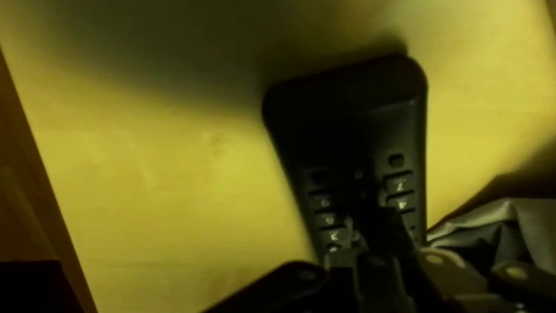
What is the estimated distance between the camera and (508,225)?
0.701 feet

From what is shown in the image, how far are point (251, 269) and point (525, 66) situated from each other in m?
0.149

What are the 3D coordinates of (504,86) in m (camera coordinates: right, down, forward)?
(0.080, -0.024, 0.177)

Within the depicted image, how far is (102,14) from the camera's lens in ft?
0.488

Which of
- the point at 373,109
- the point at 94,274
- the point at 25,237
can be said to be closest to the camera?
the point at 373,109

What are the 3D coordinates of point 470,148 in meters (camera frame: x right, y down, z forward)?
(0.076, -0.003, 0.197)

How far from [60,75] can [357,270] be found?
112mm

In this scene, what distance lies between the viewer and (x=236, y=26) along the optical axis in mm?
154

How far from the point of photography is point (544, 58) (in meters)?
0.170

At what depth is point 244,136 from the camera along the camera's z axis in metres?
0.185

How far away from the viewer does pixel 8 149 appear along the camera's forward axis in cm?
155.8

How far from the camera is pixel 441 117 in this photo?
185mm

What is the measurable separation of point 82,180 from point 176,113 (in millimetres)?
51

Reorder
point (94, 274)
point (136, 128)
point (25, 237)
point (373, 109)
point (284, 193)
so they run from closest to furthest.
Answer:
point (373, 109), point (136, 128), point (284, 193), point (94, 274), point (25, 237)

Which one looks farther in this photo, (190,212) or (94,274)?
(94,274)

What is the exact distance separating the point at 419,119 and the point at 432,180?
0.191 feet

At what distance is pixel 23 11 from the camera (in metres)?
0.146

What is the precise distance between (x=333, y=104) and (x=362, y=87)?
0.41 inches

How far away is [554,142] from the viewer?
197mm

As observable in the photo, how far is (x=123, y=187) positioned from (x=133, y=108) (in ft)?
0.133

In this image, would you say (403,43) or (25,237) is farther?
(25,237)

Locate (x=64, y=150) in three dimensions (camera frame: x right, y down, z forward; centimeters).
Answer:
(-7.8, -0.2, 18.3)
